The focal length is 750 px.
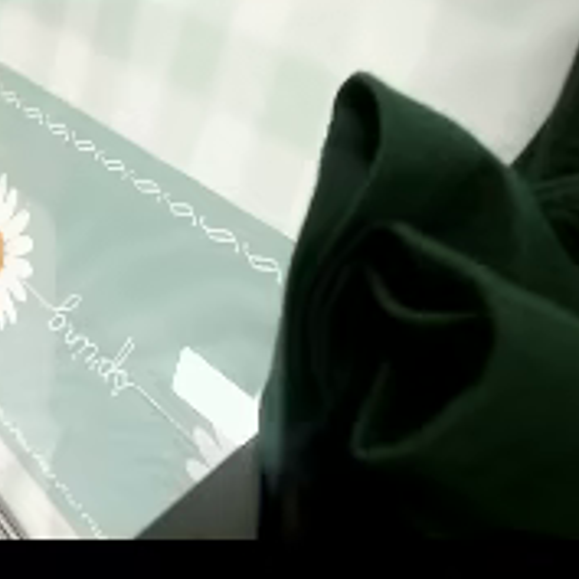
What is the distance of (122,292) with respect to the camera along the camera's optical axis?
1.542ft

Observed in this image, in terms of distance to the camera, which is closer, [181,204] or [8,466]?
[181,204]

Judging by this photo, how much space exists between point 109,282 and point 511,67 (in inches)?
11.37

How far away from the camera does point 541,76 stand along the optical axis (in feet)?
0.916

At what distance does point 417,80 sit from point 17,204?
357 millimetres

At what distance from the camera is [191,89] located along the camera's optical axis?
1.362ft

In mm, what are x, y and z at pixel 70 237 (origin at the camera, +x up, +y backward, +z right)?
(36, -511, -150)

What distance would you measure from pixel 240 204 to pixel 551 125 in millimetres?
174

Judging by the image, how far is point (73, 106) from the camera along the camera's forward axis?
502 mm

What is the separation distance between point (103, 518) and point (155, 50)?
0.305 m

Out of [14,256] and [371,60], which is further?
[14,256]

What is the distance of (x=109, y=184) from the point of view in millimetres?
475

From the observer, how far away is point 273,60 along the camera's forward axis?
0.371 metres

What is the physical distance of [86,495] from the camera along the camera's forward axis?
51.5 cm

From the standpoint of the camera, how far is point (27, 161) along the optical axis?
549 millimetres

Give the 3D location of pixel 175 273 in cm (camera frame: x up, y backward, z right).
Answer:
(0.9, -43.3, -6.6)

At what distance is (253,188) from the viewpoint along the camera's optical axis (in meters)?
0.385

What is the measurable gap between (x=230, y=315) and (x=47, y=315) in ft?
0.645

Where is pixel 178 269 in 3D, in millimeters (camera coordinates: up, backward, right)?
(11, -430, -64)

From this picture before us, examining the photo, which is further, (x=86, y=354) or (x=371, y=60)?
(x=86, y=354)

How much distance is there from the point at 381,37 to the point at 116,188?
0.212 metres
